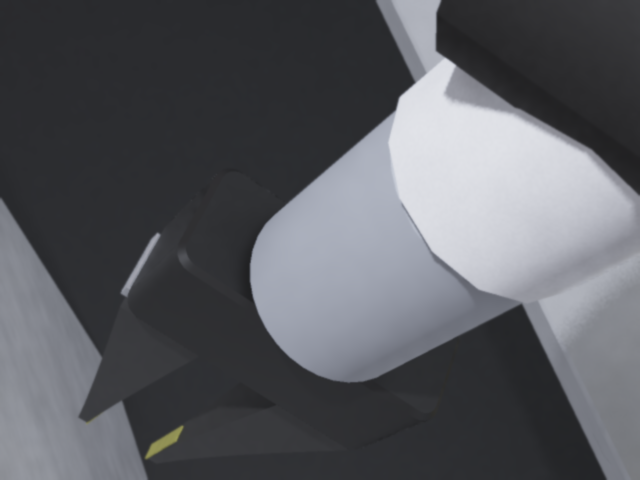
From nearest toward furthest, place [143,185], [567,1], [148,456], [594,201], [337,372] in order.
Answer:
[567,1] → [594,201] → [337,372] → [148,456] → [143,185]

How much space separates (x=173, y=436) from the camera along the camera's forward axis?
15.80 inches

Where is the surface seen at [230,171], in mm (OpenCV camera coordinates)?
(-25, -19, 285)

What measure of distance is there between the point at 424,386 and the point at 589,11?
157 mm

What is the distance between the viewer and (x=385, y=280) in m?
0.229

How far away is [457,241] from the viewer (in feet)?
0.675

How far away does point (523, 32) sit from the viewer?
6.38 inches

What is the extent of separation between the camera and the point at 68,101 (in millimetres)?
1571

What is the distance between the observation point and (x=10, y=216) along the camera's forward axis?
0.874 meters

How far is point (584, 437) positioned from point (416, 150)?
4.204 feet

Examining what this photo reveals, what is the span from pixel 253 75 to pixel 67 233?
374 millimetres

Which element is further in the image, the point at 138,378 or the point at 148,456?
the point at 148,456

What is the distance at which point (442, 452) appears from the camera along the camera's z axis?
1.396 meters

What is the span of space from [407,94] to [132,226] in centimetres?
131.3

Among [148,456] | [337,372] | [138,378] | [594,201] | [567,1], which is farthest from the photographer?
[148,456]

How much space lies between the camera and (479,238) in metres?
0.203

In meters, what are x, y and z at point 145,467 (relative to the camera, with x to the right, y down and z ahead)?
(-0.232, 0.303, 1.376)

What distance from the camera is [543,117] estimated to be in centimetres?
17.8

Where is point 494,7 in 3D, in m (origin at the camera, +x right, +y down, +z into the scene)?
(0.027, -0.037, 0.163)

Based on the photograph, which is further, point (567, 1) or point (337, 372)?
point (337, 372)

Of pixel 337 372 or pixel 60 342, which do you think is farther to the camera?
pixel 60 342

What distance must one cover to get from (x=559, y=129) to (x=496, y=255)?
0.035 m

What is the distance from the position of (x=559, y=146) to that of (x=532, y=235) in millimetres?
22
